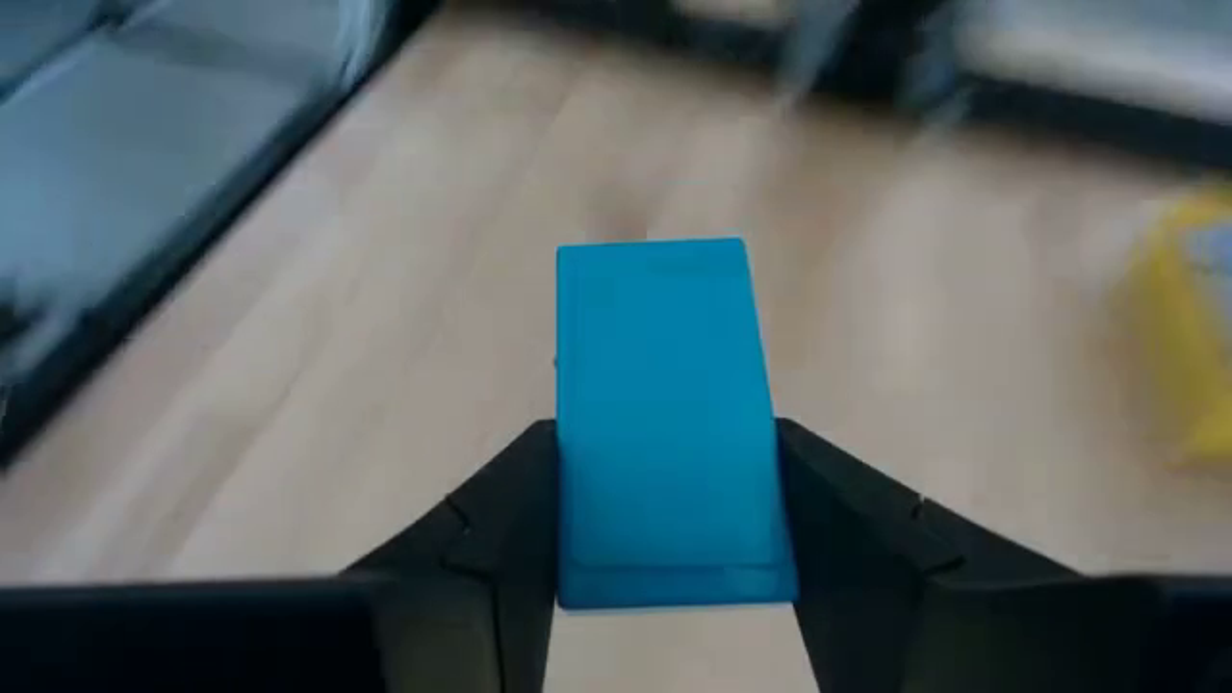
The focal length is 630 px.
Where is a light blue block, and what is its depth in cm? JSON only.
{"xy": [674, 518], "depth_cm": 8.5}
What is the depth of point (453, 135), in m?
0.385
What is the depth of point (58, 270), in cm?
31.3
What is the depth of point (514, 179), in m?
0.366
